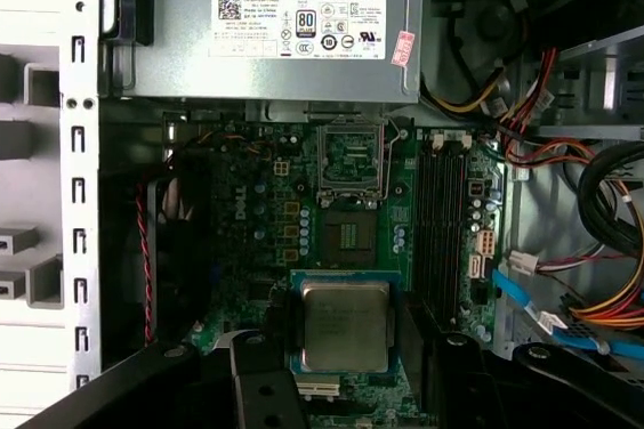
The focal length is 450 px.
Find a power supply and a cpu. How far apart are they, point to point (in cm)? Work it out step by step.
Power supply: pixel (274, 8), depth ≈ 20.1 cm
Cpu: pixel (344, 323), depth ≈ 15.4 cm
Gap across the image ≈ 12.7 cm
Depth gap = 20.1 − 15.4 = 4.7 cm
Distance = √(gap across the image² + depth gap²) = √(12.7² + 4.7²) = 13.5 cm
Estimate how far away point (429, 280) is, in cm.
34.9
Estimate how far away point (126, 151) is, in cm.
23.1
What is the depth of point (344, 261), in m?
0.352
